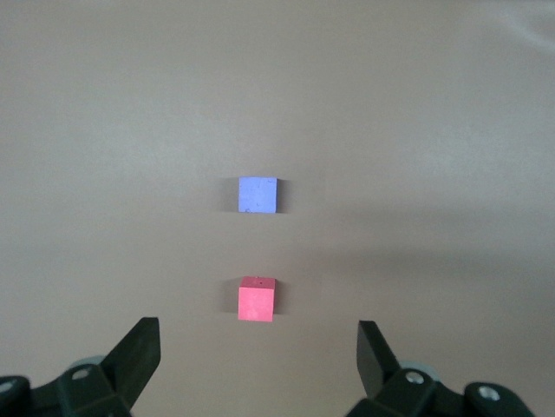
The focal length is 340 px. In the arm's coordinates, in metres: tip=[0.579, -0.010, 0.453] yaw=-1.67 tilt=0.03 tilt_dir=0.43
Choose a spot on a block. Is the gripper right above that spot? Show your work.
Block: pixel (257, 290)
Spot straight below the gripper: (279, 230)
Error right in the picture ≈ -0.039 m
Error up in the picture ≈ -0.096 m
Picture right, in the arm's axes = (cos(yaw), sin(yaw)) = (cos(-1.67), sin(-1.67)) = (-0.099, -0.995)
Picture up, in the arm's axes = (-sin(yaw), cos(yaw)) = (0.995, -0.099)
Move = error right × picture right + error up × picture up = -0.039 × (-0.099, -0.995) + (-0.096) × (0.995, -0.099) = (-0.092, 0.048) m
Target = tip + move = (0.579, -0.010) + (-0.092, 0.048) = (0.487, 0.038) m
Distance to move = √((-0.092)² + 0.048²) = 0.104 m
Lined up (within 0.02 m)? 0.104 ≥ 0.02, so no
